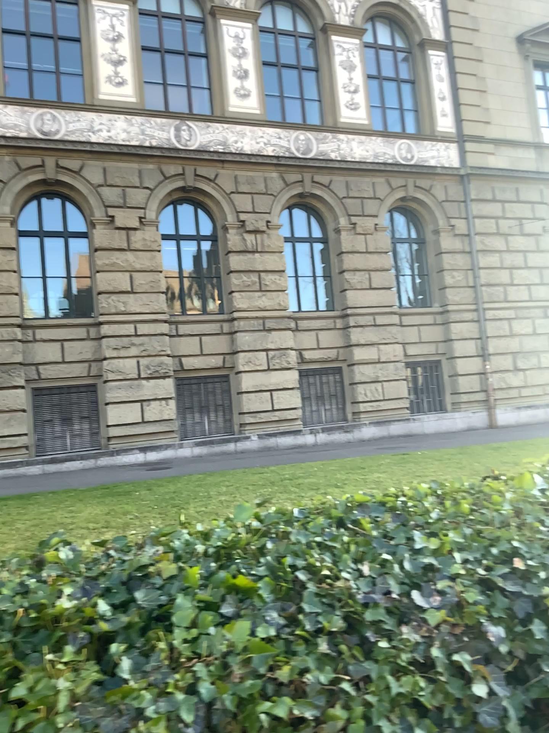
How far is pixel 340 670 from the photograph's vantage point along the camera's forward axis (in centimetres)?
119

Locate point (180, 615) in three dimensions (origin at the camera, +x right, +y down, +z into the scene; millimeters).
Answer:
(-197, 544, 1283)

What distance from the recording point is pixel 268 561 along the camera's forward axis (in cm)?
147

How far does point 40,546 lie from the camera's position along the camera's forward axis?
5.32ft

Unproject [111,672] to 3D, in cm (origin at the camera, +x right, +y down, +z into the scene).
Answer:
(-31, 60, 115)

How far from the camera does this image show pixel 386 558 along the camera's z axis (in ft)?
4.92

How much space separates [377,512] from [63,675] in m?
0.96

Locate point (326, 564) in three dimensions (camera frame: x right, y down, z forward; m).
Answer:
(0.13, 0.49, 1.46)

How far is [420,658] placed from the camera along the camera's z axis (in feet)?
4.08

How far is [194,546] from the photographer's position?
5.24 feet

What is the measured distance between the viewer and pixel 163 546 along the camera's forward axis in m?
1.64

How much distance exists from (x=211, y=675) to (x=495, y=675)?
0.59 metres

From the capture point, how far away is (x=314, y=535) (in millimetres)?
1591

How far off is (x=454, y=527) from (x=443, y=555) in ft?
0.57

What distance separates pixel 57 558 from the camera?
59.3 inches
